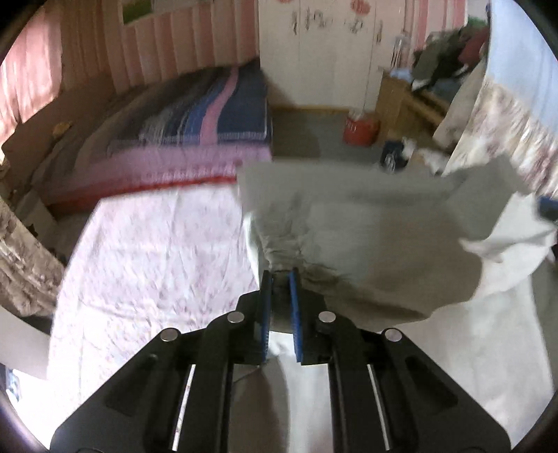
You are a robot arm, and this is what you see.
(1) Quick one: how much further out is pixel (320, 171) than pixel (262, 352)?
1. 7.2 inches 2. 15.1 inches
Solution: 1
(2) Pixel (156, 170) — depth?
1. 40.9 inches 2. 11.8 inches 3. 17.8 inches 4. 27.0 inches
Solution: 1
(3) Depth-wise, pixel (132, 253) or pixel (220, 45): which comes first?
1. pixel (132, 253) 2. pixel (220, 45)
Solution: 1
